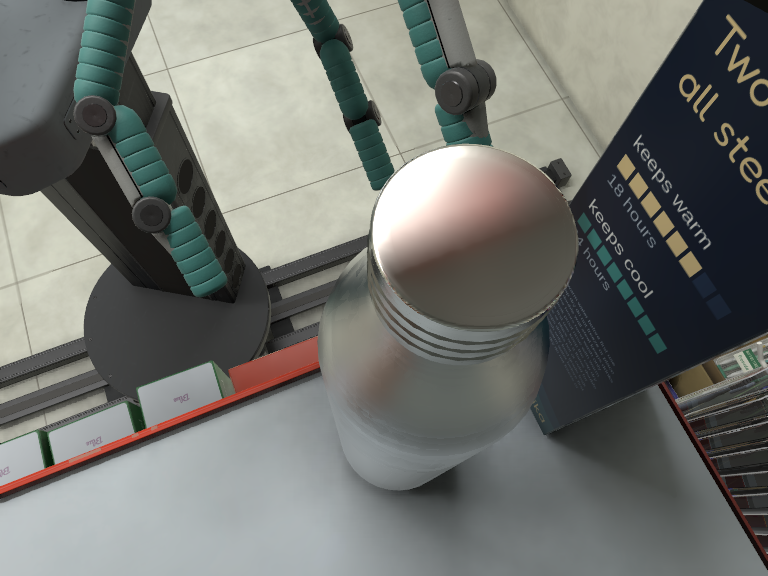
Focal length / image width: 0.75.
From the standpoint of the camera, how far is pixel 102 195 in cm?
97.5

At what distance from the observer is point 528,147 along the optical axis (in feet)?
6.231

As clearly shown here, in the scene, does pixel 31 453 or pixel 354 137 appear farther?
pixel 31 453

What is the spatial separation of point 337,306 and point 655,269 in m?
0.116

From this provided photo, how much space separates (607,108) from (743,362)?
90.6 cm

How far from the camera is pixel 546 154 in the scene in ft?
6.206

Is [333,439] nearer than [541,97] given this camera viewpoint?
Yes

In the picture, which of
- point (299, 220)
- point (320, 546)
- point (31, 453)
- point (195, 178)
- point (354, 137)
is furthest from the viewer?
point (299, 220)

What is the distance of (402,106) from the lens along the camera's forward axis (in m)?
1.943

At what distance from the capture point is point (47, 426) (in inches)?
58.40

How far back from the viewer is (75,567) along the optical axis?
13.21 inches

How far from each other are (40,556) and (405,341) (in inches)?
12.89

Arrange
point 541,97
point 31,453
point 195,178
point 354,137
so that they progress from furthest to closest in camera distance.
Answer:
point 541,97 > point 195,178 > point 31,453 > point 354,137

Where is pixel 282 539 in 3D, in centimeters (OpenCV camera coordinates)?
(-6.0, 14.9, 34.5)

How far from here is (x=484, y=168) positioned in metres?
0.118

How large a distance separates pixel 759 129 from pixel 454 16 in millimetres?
96

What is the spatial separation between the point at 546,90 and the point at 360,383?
6.697 ft

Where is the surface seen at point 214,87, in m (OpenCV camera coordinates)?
(-0.567, -0.671, 1.945)

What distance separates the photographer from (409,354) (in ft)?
0.466

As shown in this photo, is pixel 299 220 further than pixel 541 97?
No

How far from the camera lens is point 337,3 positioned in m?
2.103

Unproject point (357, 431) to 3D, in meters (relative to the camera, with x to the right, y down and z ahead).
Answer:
(-0.008, 0.043, 0.176)

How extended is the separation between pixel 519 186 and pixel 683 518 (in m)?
0.329
